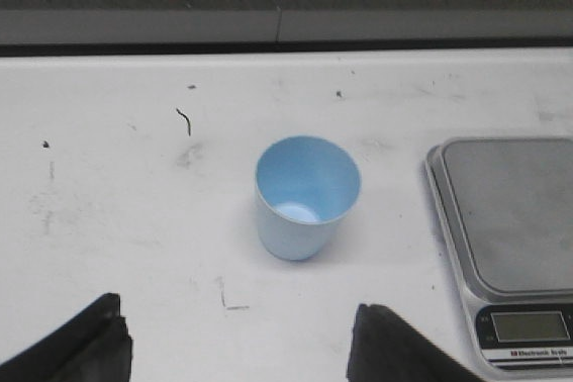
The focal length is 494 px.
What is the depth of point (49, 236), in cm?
39.9
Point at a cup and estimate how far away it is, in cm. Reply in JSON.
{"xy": [307, 197], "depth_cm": 41.4}
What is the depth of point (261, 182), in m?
0.374
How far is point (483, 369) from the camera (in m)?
0.366
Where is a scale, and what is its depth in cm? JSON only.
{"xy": [512, 248], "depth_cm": 37.7}
